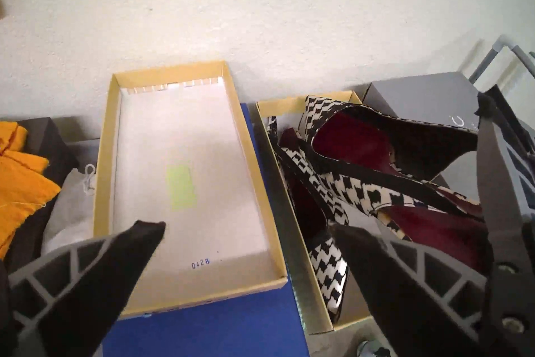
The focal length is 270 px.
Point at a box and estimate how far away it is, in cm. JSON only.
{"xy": [176, 157], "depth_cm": 30.6}
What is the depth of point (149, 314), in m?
0.21
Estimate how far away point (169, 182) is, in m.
0.29
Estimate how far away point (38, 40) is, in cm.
29.1
